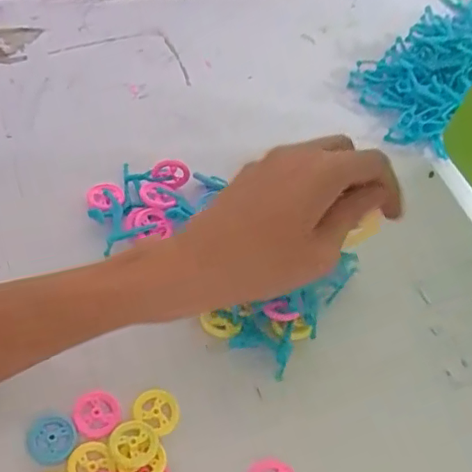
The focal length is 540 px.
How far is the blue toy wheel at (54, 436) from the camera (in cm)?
32.8
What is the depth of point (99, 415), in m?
0.338
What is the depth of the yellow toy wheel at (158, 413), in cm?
34.5
